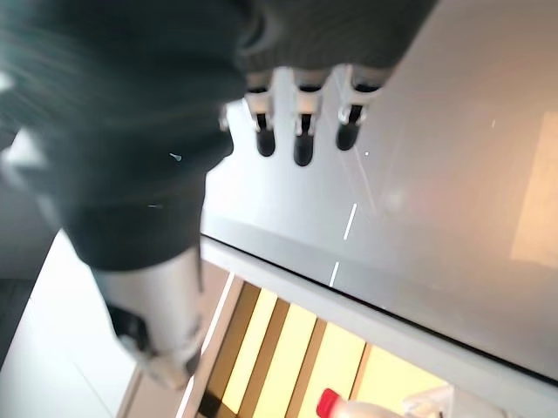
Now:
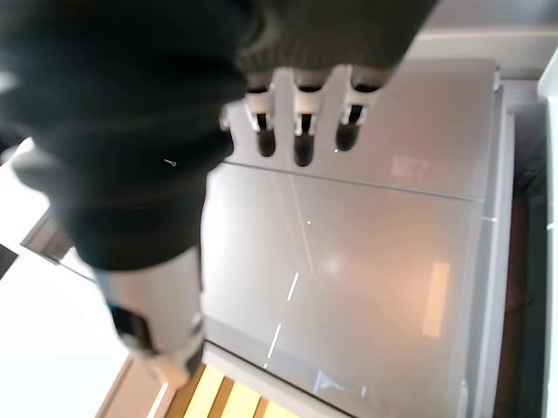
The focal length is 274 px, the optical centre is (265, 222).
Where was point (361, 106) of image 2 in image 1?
on the gripper
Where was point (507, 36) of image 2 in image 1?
out of view
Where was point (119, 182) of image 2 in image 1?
on the gripper
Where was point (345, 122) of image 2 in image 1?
on the gripper
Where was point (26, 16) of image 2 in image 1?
on the gripper
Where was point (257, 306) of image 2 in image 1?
[272, 193]
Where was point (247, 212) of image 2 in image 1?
hidden
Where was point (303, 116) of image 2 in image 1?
on the gripper
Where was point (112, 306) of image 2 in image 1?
on the gripper
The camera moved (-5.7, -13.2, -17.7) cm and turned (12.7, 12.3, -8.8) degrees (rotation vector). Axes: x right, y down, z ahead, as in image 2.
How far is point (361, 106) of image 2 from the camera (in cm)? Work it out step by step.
Same point in image 1: it moves with the camera, so can't triangulate
Estimated depth ≈ 14.2 cm
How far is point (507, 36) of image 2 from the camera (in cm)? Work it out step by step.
Same point in image 1: out of view, so can't triangulate
Estimated depth ≈ 76.0 cm
